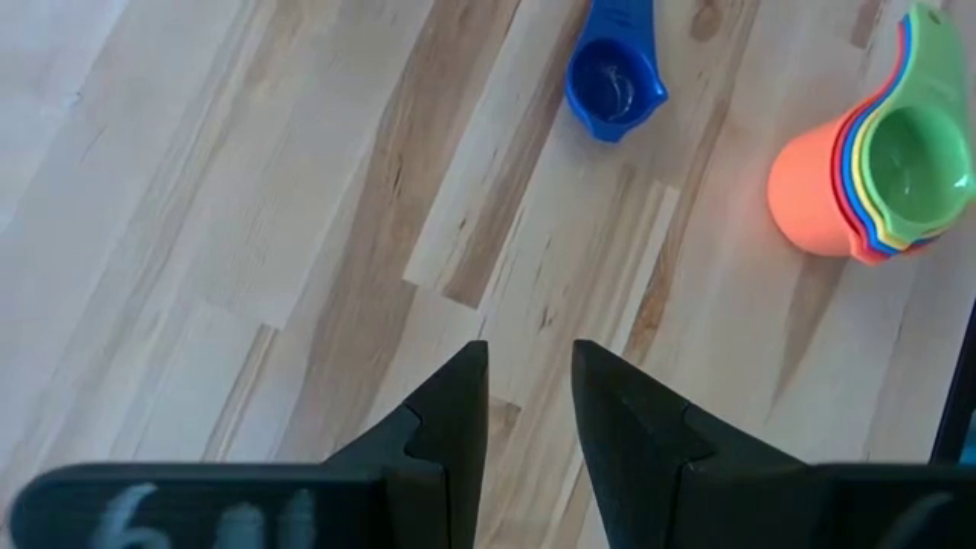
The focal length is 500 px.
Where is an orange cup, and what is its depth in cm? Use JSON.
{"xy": [809, 215], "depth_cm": 27.4}
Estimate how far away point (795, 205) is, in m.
0.281
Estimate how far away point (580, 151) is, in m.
0.286
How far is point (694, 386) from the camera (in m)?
0.293
